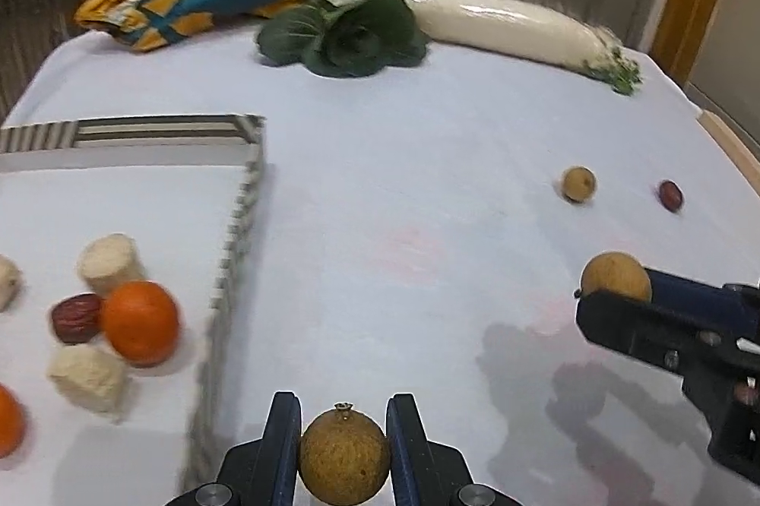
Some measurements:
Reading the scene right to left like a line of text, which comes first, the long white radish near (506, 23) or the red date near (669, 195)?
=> The red date.
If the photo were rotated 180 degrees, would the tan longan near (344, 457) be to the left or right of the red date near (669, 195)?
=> Right.
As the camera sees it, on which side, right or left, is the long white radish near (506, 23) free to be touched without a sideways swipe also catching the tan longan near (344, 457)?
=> Right.
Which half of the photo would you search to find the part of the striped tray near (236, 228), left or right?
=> Left.
